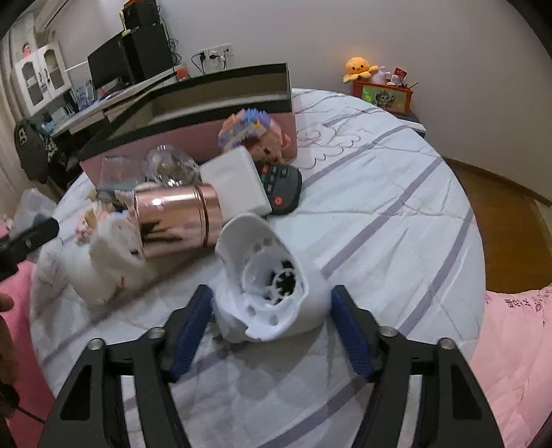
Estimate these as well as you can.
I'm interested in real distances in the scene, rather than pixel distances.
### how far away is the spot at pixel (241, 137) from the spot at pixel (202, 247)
roughly 9.1 cm

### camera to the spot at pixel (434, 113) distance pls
Approximately 105.4 cm.

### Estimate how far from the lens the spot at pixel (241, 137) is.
16.7 cm.

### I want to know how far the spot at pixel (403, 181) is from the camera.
Estimated at 17.1 cm.

